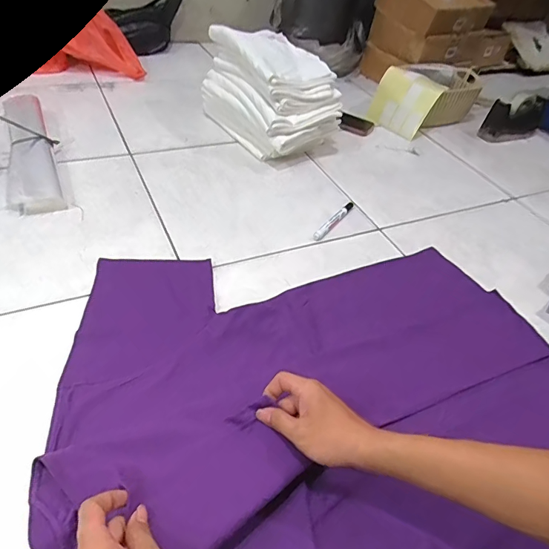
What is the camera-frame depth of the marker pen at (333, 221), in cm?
83.0
